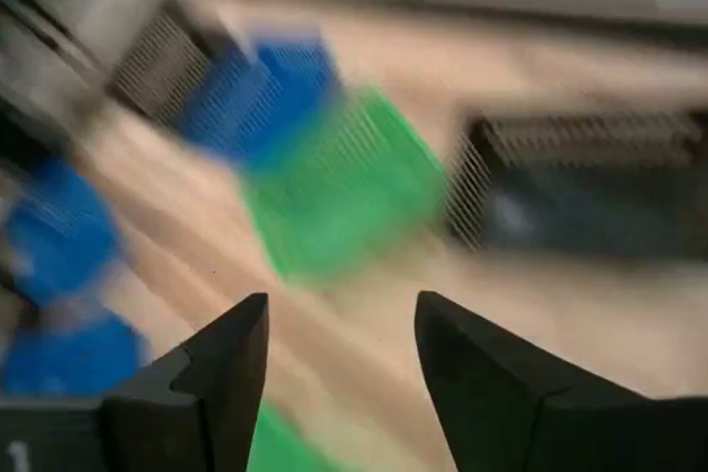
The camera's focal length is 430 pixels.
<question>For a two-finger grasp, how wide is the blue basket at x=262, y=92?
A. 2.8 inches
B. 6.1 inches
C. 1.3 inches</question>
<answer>B</answer>
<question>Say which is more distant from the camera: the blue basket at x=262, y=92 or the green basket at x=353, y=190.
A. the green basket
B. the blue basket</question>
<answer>B</answer>
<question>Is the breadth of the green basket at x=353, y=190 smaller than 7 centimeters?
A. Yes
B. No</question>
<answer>B</answer>
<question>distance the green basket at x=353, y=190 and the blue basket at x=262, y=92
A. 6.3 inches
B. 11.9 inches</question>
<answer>A</answer>
